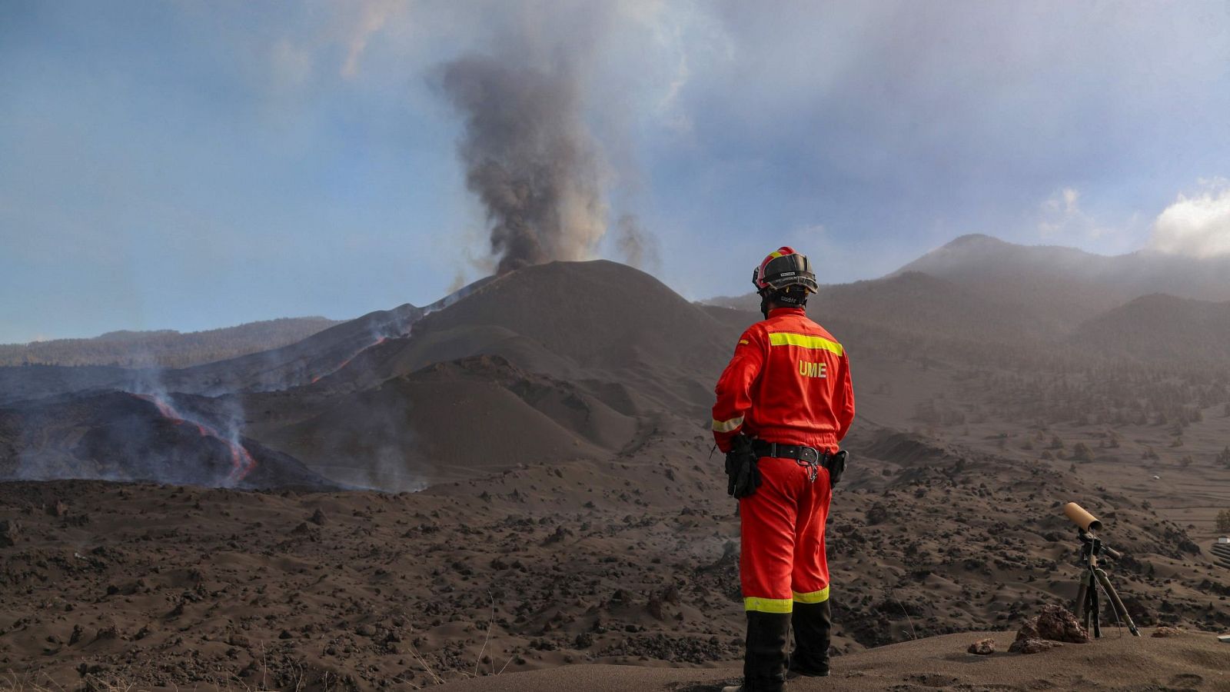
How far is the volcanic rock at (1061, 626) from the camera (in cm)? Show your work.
Opposite edges: (1035, 623), (1087, 632)
Physical size: about 30.7 cm
Size in pixels = sqrt((1087 - 1035)^2 + (632 - 623)^2) = 53 px
Focal length: about 770 px
Distance = focal length * physical size / size in pixels = 770 * 30.7 / 53 = 446.0 cm
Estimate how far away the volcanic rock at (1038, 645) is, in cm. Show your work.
Opposite edges: (1010, 646), (1061, 644)
Physical size: about 29.1 cm
Size in pixels = sqrt((1061 - 1010)^2 + (646 - 644)^2) = 51 px
Distance = focal length * physical size / size in pixels = 770 * 29.1 / 51 = 439.4 cm
